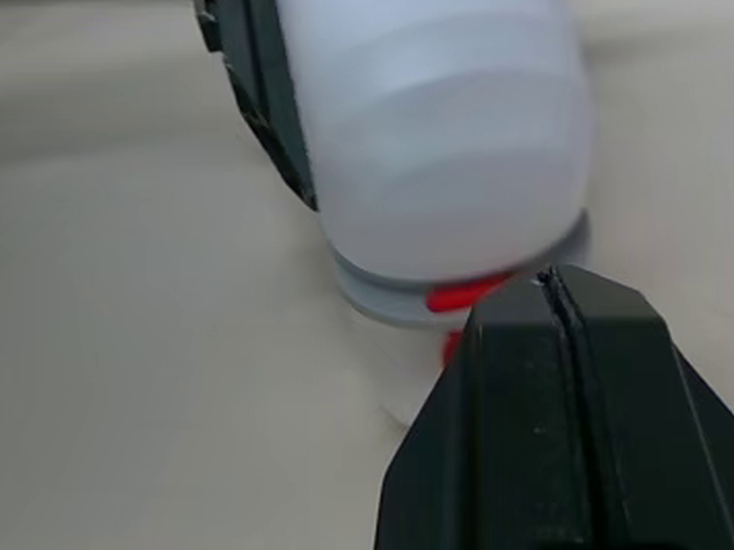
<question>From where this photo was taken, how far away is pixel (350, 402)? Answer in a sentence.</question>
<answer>The distance between the lens and pixel (350, 402) is 199 mm.</answer>
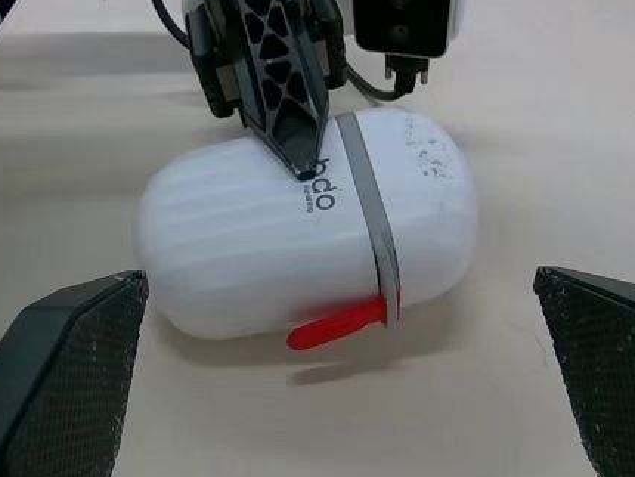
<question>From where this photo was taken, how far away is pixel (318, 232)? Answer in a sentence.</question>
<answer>The distance between the lens and pixel (318, 232) is 175 mm.</answer>
